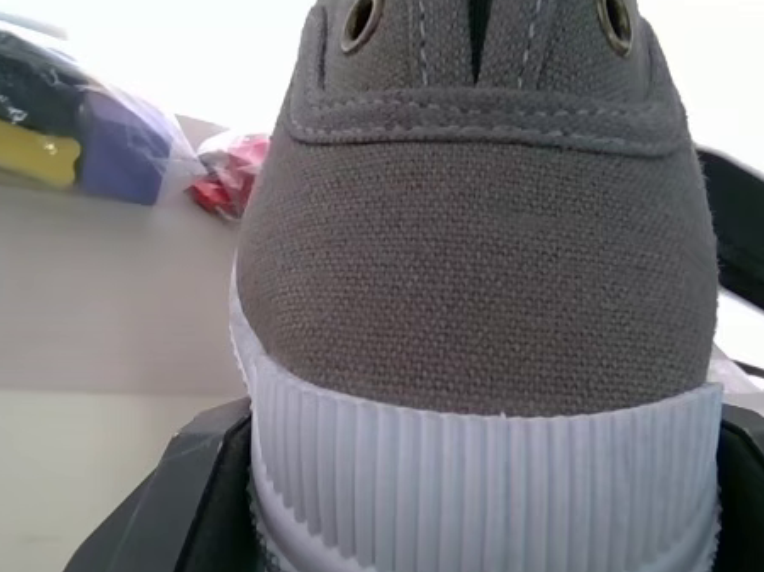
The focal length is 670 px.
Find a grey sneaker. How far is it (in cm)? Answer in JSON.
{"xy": [474, 296], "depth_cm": 6.5}
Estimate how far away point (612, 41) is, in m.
0.07
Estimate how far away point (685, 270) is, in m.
0.07
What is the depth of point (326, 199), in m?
0.07
